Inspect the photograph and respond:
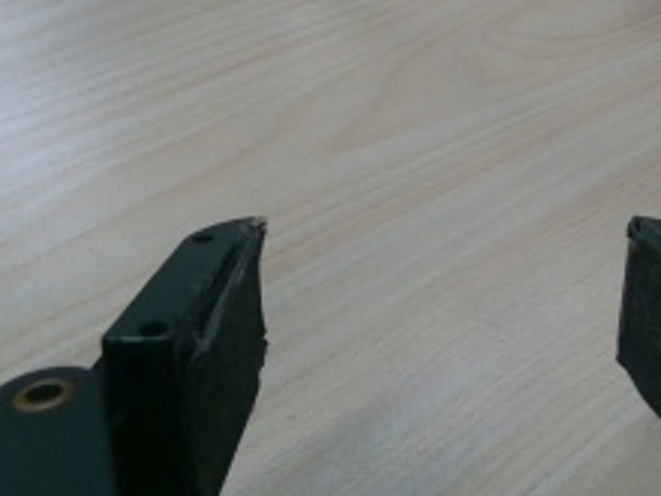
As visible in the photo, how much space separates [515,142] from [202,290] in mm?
134

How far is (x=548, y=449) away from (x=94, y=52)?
0.184 meters

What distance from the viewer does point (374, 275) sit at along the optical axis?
6.18 inches

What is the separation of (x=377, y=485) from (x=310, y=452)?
1.4cm

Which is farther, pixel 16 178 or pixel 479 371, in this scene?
pixel 16 178

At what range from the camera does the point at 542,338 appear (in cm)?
14.4

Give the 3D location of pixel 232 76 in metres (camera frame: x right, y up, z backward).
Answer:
(-0.031, 0.055, -0.210)

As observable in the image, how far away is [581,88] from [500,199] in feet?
0.202

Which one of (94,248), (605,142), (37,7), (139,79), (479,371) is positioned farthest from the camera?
(37,7)

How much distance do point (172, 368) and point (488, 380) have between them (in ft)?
0.285

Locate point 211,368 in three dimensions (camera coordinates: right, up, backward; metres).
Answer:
(-0.013, -0.014, -0.076)

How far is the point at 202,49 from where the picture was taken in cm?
22.0

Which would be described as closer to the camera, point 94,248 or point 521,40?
point 94,248

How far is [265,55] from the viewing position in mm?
217

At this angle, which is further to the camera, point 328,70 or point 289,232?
point 328,70

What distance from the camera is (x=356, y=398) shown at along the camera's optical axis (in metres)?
0.137

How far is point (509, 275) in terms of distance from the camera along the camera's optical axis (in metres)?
0.156

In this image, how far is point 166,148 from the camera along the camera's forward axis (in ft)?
0.615

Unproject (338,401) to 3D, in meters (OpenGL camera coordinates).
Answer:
(0.002, -0.031, -0.136)

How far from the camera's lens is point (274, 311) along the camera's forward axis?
0.495ft

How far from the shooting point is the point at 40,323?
0.151 meters

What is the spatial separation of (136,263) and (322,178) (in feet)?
0.172

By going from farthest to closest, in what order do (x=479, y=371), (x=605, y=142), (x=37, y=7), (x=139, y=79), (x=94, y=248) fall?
(x=37, y=7) > (x=139, y=79) > (x=605, y=142) > (x=94, y=248) > (x=479, y=371)
